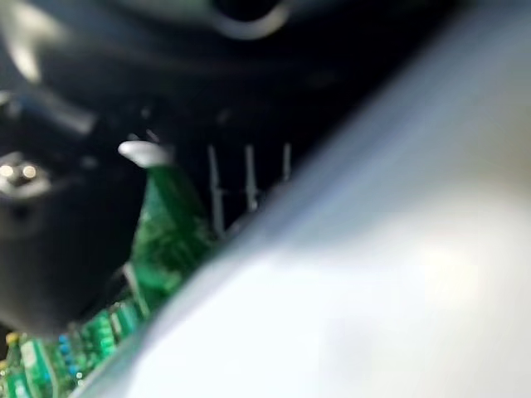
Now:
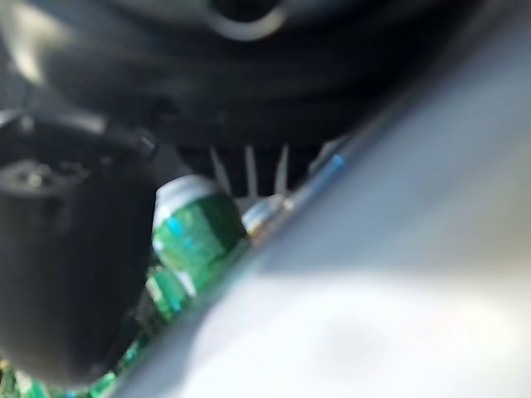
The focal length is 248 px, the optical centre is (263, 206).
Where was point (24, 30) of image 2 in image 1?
on the gripper
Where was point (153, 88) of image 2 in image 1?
on the gripper
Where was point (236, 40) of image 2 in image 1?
on the gripper
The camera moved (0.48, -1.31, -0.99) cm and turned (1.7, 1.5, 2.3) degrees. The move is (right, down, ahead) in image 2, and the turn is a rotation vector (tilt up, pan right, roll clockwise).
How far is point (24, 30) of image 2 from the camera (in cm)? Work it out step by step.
Match in image 1: it moves with the camera, so can't triangulate
Depth by eye ≈ 4.2 cm
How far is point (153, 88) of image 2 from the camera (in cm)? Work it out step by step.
Match in image 1: it moves with the camera, so can't triangulate
Depth by eye ≈ 5.5 cm
